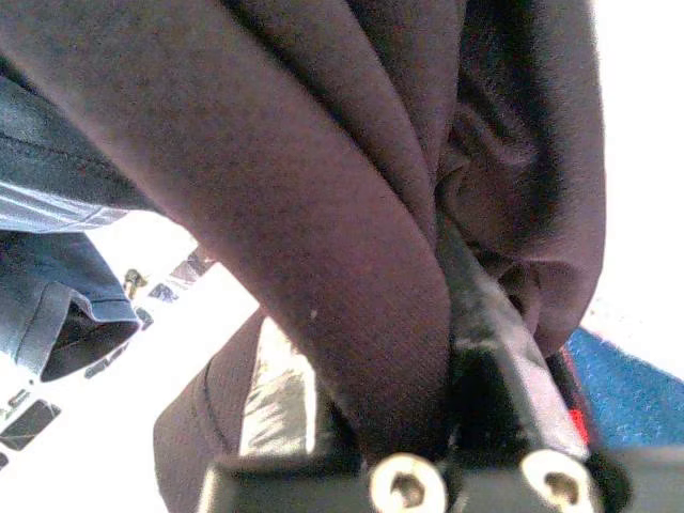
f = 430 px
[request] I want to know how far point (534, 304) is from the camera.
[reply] 0.096 metres.
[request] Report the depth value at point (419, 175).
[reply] 0.060 metres.
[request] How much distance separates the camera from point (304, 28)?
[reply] 0.054 metres.
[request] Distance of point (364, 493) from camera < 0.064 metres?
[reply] Yes.
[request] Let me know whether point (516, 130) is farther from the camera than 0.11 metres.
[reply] No.
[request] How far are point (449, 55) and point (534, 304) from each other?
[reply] 0.060 metres.
